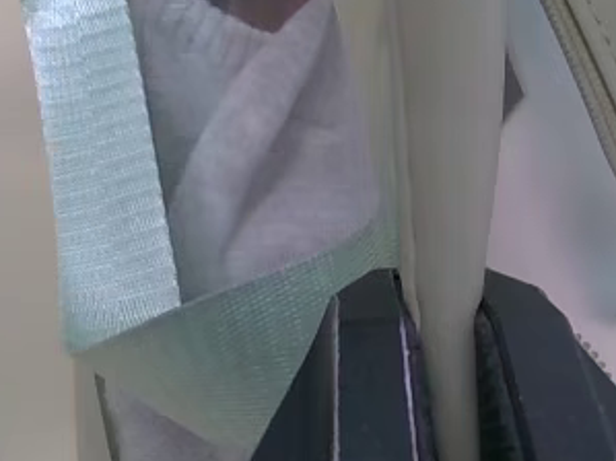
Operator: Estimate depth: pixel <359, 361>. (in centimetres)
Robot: Approx. 6.9 cm
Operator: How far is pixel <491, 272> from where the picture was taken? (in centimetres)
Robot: Approx. 8.1 cm
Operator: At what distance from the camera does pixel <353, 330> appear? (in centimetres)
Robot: Approx. 7.2 cm
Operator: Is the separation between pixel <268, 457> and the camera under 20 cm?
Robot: Yep
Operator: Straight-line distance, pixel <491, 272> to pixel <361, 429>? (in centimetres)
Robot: Approx. 2.5 cm
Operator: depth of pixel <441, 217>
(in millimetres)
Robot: Approx. 80 mm
